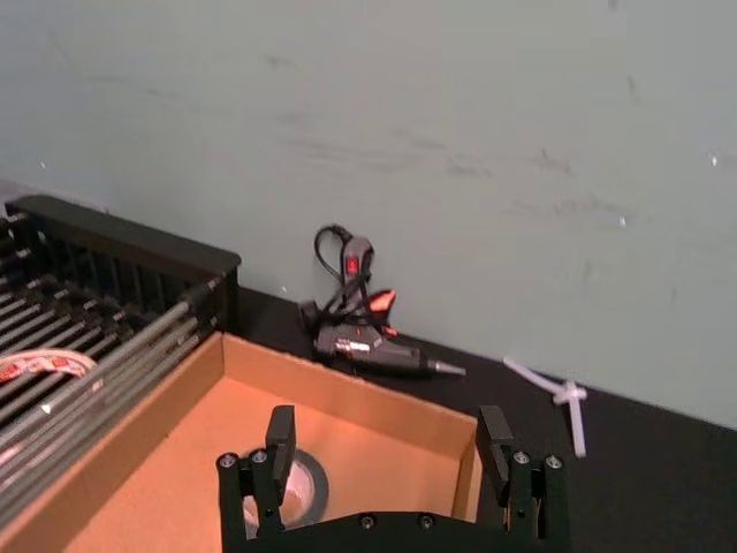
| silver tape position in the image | (302,485) |
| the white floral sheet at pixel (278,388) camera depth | Not in view |
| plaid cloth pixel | Not in this picture |
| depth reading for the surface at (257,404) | 33 centimetres |
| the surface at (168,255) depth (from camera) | 33 centimetres |
